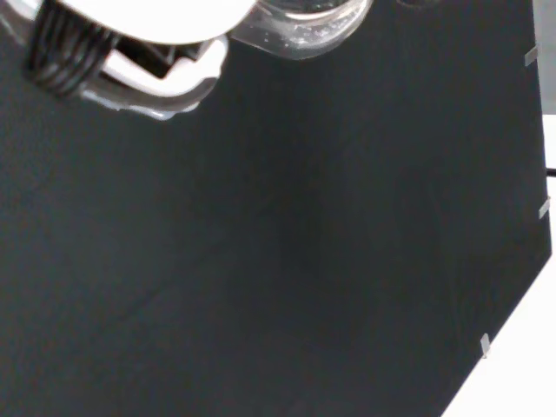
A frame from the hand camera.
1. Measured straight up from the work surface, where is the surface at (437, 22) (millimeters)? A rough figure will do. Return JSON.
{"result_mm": 0}
